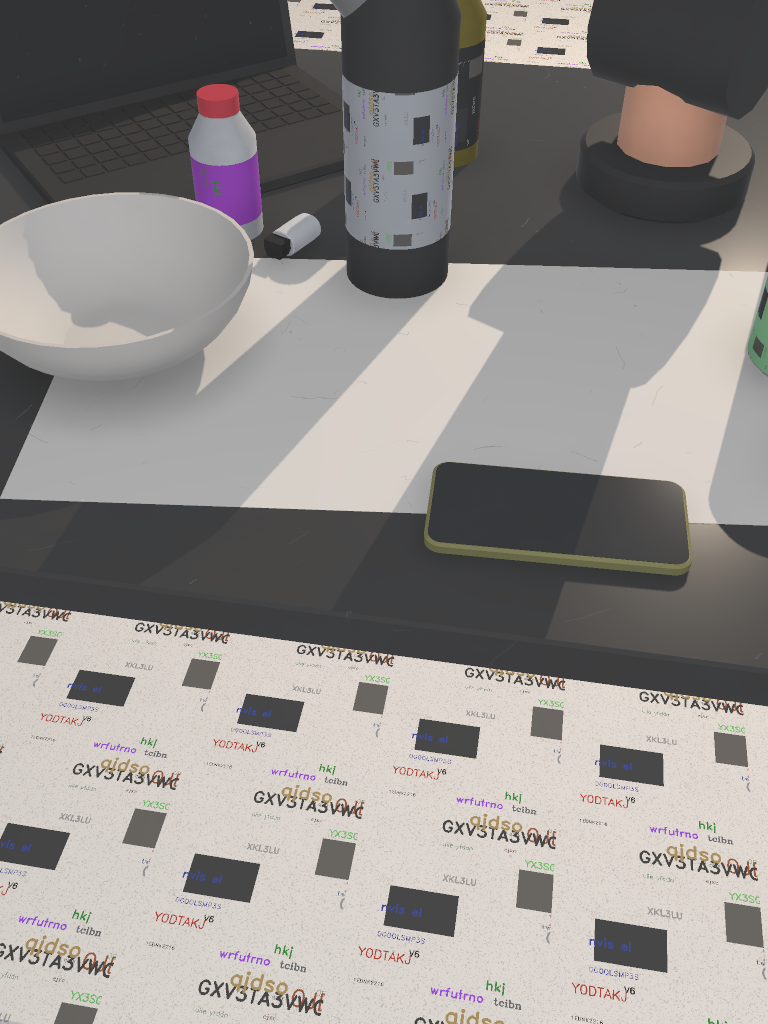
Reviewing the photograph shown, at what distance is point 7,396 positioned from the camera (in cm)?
69.0

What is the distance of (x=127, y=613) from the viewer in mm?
589

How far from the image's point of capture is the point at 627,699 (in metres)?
1.462

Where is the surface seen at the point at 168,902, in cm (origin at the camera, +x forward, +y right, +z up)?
(125.2, -25.3, -45.8)

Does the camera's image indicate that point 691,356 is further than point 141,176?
No

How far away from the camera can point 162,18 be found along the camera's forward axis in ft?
3.176

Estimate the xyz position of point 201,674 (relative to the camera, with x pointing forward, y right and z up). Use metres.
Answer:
(1.490, -0.255, -0.227)

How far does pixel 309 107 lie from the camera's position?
97.9cm

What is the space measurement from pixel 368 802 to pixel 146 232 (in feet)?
2.702

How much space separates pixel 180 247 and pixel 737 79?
1.386 feet

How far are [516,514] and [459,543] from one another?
0.040 m

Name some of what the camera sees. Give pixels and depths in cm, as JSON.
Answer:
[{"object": "plug", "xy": [292, 236], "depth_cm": 80.4}, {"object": "bowl", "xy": [118, 284], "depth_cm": 76.9}]

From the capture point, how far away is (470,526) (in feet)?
1.949

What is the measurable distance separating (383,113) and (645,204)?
10.41 inches

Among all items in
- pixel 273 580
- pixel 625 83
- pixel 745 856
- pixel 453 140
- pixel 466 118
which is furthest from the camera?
pixel 745 856

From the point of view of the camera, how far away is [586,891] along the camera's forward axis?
4.144 feet

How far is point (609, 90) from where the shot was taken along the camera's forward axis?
1.040 metres

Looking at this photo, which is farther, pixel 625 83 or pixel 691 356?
pixel 625 83
